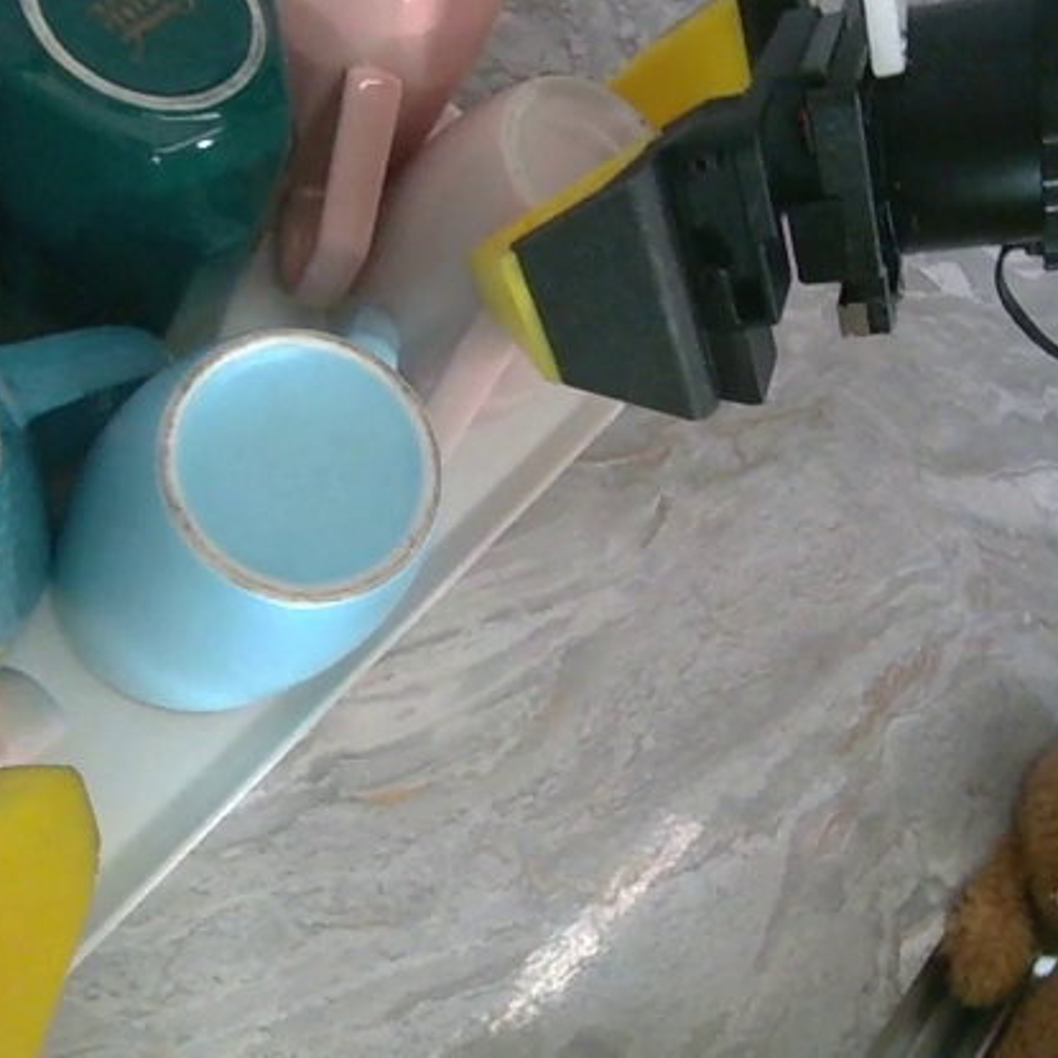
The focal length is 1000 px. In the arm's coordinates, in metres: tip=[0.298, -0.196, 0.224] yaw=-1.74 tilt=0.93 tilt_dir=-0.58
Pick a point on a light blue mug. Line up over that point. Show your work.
Light blue mug: pixel (261, 511)
Where the gripper would land: (209, 832)
Offset right in the image ~ -0.014 m, after correcting for the viewing angle (in raw pixels, the point is right of the landing spot)
Offset up in the image ~ 0.057 m
Image right, in the arm's axes = (cos(yaw), sin(yaw)) = (cos(-1.74), sin(-1.74)) = (-0.168, -0.986)
Image up, in the arm's axes = (-sin(yaw), cos(yaw)) = (0.986, -0.168)
Move = offset right * image right + offset up * image up = -0.014 * (-0.168, -0.986) + 0.057 * (0.986, -0.168) = (0.059, 0.004) m
Goal = tip + move = (0.298, -0.196) + (0.059, 0.004) = (0.357, -0.192) m
Length of the move = sqrt(0.059**2 + 0.004**2) = 0.059 m
Lined up before the move (within 0.02 m)? 0.059 >= 0.02, so no
